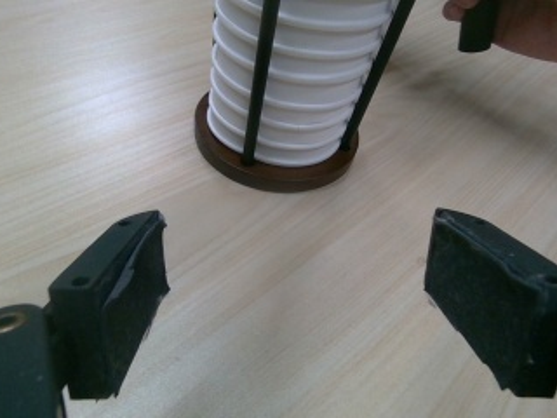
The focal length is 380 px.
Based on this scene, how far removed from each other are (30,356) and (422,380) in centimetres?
15.6

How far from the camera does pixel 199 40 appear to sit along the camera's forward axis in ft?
1.051

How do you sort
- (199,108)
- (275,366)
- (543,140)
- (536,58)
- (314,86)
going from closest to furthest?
(275,366), (314,86), (199,108), (536,58), (543,140)

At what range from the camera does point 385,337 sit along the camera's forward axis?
17.4cm

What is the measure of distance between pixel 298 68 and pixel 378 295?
11.4cm

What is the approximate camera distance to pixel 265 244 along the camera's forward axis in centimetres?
19.5

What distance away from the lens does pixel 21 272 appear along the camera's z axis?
0.162m

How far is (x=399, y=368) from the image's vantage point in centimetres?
16.6

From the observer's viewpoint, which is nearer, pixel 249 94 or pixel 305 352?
pixel 305 352

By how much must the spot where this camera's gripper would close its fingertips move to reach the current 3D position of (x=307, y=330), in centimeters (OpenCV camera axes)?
(0.9, 4.6, 5.5)

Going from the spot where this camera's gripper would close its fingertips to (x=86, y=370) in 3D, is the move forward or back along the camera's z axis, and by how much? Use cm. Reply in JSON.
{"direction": "back", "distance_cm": 4.7}

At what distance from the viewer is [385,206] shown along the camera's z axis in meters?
0.228

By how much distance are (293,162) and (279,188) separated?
0.055 ft

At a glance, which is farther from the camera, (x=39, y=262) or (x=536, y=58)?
(x=536, y=58)

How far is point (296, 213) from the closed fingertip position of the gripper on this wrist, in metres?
0.099

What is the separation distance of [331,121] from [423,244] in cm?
8.6

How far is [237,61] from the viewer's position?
0.178 m

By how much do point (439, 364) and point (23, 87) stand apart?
0.963ft

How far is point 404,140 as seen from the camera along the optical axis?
27.5cm

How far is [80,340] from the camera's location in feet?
0.214

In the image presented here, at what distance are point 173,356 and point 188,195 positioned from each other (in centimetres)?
8.8

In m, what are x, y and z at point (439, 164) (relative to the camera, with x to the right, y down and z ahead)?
(0.110, -0.030, 0.263)

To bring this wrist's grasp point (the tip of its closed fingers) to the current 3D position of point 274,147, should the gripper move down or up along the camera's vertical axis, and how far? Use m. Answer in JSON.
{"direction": "up", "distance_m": 0.041}

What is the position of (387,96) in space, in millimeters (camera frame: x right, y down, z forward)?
(88, -91, 311)

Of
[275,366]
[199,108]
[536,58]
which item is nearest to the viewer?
[275,366]

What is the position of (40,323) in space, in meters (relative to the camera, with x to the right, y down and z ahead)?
(-0.040, 0.019, 0.061)
